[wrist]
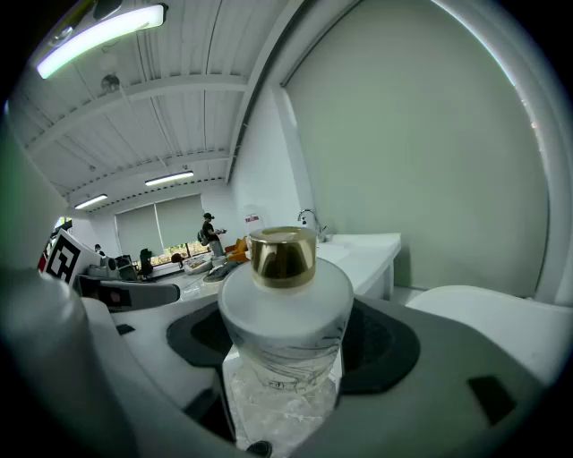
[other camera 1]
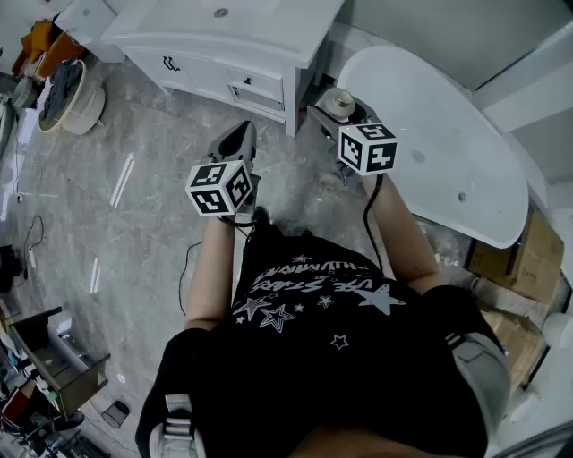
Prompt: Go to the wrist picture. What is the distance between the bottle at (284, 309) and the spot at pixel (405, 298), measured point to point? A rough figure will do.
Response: Approximately 3 ft

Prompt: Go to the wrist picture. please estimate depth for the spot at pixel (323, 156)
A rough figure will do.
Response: Approximately 3 ft

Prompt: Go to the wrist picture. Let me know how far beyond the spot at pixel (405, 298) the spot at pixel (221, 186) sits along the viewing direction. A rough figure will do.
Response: Approximately 13 ft

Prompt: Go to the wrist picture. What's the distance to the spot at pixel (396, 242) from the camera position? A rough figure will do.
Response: Approximately 2 ft

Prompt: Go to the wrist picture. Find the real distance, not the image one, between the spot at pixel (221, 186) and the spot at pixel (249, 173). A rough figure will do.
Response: Approximately 9 ft

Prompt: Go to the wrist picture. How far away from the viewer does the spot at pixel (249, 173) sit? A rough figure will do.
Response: Approximately 8 ft

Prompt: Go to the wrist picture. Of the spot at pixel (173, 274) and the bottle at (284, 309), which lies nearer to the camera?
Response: The bottle at (284, 309)

